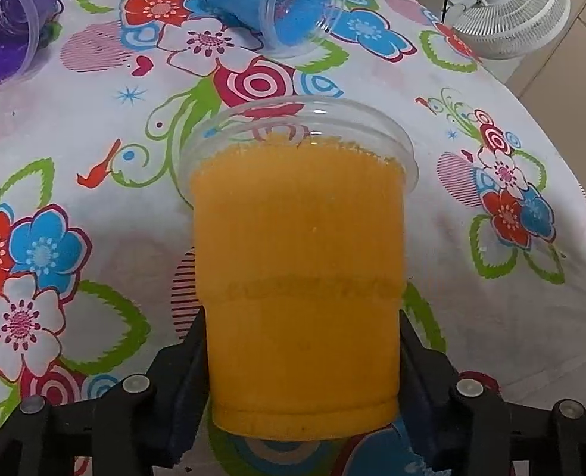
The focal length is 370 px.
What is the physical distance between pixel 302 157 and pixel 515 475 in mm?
167

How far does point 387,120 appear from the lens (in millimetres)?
201

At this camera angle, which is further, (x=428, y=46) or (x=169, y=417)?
(x=428, y=46)

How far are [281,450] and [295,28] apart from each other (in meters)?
0.249

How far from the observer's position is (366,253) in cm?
8.6

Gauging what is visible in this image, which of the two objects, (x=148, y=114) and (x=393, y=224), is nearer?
(x=393, y=224)

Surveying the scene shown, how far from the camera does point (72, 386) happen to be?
0.108 metres

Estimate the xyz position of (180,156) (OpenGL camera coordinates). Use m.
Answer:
(-0.053, 0.038, -0.164)

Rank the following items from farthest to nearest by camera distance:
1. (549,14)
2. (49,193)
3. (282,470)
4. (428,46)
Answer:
(549,14), (428,46), (49,193), (282,470)

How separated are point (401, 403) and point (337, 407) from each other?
2.2 cm

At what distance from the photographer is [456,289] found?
160 mm

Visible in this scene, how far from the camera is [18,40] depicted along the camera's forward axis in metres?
0.175

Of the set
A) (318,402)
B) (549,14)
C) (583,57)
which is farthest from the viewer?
(583,57)

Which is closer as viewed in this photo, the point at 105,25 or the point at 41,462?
the point at 41,462

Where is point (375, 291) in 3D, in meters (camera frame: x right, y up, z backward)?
(0.020, -0.013, -0.086)

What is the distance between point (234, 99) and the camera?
188 millimetres

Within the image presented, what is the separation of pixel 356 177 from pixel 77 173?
13.2cm

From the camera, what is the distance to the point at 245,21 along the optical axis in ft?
0.670

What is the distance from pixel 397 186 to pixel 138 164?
0.390 feet

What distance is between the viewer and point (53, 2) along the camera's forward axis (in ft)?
0.591

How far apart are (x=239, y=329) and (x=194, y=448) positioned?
60mm

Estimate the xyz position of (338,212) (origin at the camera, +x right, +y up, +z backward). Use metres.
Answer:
(0.011, 0.006, -0.084)

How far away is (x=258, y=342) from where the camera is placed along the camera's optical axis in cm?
8.2
